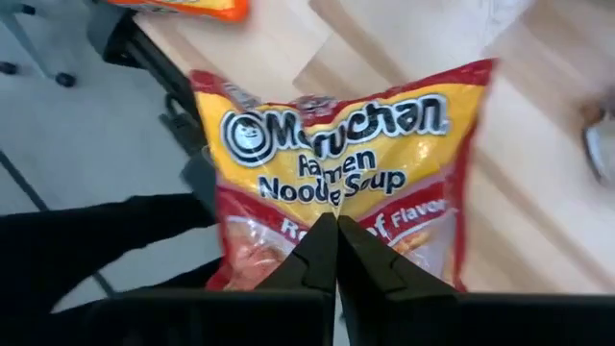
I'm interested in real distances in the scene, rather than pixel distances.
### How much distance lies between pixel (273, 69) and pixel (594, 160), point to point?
193 mm

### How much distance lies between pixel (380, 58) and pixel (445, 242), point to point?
121 mm

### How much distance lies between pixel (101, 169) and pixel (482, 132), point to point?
1656 mm

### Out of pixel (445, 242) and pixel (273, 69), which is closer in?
Pixel (445, 242)

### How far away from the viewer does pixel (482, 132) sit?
180 mm

